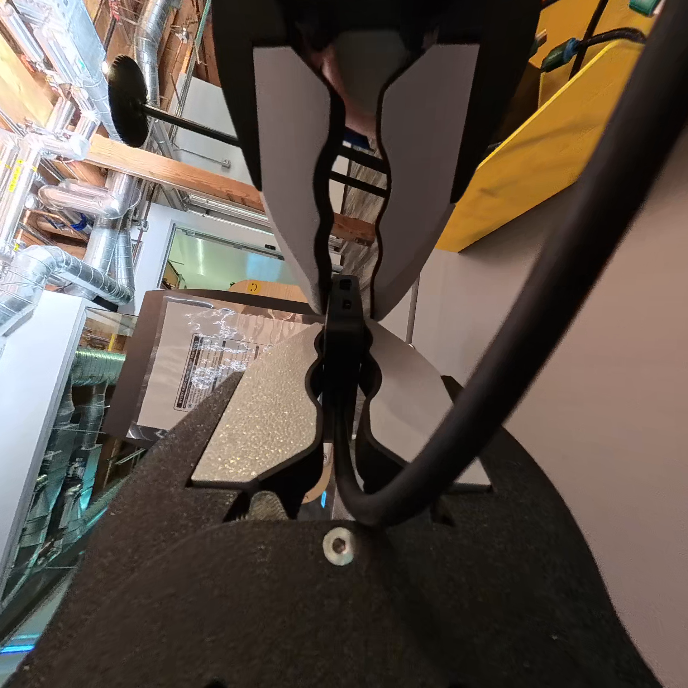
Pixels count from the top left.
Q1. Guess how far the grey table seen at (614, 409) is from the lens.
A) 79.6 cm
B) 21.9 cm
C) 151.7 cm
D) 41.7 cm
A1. B)

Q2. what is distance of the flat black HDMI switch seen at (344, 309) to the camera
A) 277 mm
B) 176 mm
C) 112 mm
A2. C)

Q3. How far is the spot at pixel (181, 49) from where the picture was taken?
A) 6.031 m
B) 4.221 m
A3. B)

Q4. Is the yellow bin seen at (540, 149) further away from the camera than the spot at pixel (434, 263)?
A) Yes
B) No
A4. B)

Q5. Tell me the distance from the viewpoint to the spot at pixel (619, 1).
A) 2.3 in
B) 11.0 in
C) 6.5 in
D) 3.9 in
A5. B)

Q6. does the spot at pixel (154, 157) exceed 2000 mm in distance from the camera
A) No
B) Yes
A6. B)

